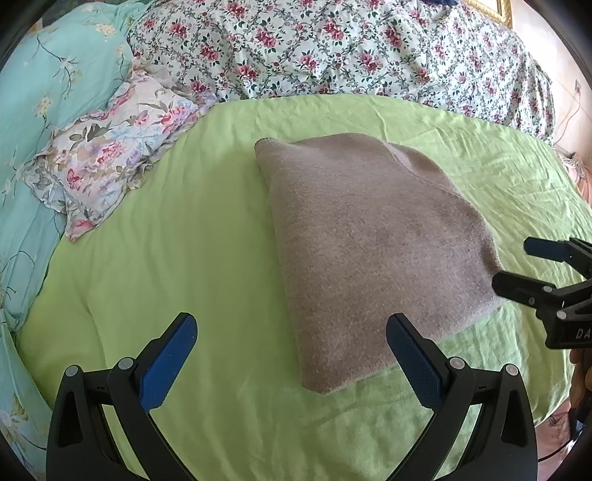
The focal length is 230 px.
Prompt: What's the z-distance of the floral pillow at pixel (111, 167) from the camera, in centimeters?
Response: 31.0 cm.

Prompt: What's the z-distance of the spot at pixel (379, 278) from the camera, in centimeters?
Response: 17.4 cm.

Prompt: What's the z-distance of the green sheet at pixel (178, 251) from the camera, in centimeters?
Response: 26.1 cm.

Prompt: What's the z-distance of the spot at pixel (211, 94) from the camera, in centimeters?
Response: 46.3 cm.

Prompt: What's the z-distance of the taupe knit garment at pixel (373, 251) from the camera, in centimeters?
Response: 18.6 cm.

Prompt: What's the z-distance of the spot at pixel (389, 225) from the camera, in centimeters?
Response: 19.7 cm.

